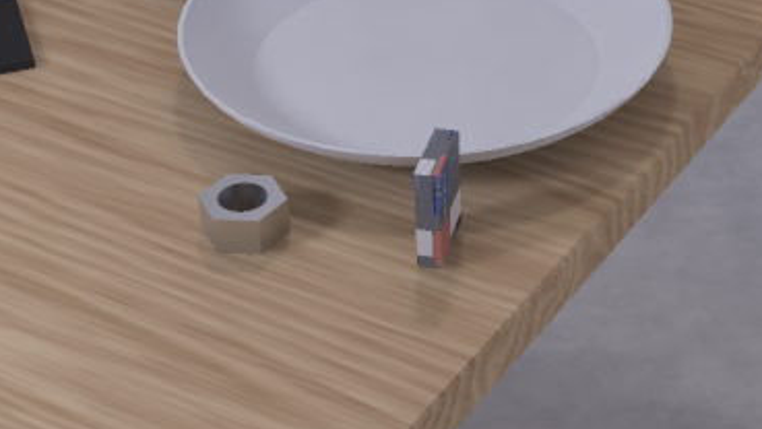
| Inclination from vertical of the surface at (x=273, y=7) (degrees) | 61 deg |
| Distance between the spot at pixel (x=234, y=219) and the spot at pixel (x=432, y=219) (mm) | 98 mm |
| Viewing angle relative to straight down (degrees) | 54 deg |
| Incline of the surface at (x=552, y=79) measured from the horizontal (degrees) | 0 deg |
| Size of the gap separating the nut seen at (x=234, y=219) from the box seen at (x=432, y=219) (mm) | 69 mm |
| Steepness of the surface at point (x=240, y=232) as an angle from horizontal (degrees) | 89 deg |
